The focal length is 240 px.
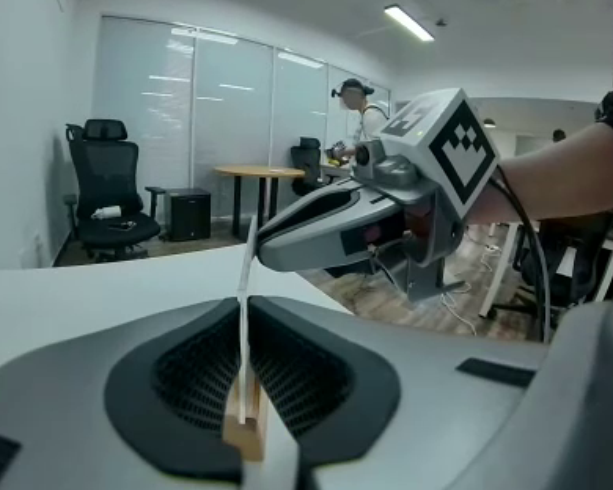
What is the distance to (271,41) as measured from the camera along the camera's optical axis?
90.22 inches

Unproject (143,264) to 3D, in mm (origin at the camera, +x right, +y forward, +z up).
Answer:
(-326, 423, -56)

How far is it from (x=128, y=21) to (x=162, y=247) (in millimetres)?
2312

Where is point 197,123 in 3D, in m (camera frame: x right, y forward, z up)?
(-1.132, 2.125, 1.291)

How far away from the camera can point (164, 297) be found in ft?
1.188

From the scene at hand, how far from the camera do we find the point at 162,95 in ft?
5.769

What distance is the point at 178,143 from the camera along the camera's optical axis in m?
2.077

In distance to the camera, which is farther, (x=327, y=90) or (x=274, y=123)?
(x=327, y=90)

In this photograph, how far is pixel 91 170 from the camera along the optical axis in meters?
1.129

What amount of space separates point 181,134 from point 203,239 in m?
1.158

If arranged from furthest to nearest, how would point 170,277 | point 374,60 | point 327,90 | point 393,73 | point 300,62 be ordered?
point 393,73 → point 374,60 → point 327,90 → point 300,62 → point 170,277

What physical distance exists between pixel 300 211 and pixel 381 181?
0.218ft

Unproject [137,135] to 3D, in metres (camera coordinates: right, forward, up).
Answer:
(-1.621, 1.757, 1.027)

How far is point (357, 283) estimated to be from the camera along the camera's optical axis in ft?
6.418

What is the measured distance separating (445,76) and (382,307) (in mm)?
4449

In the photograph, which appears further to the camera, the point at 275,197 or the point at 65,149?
the point at 275,197

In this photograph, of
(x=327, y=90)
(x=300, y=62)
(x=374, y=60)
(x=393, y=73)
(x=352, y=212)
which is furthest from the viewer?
(x=393, y=73)

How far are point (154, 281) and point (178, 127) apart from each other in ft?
7.552

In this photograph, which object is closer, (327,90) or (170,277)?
(170,277)

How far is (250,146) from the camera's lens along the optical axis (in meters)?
2.671

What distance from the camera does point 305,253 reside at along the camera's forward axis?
6.62 inches

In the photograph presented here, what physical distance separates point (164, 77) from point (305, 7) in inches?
93.49

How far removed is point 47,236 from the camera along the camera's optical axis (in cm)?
104.7
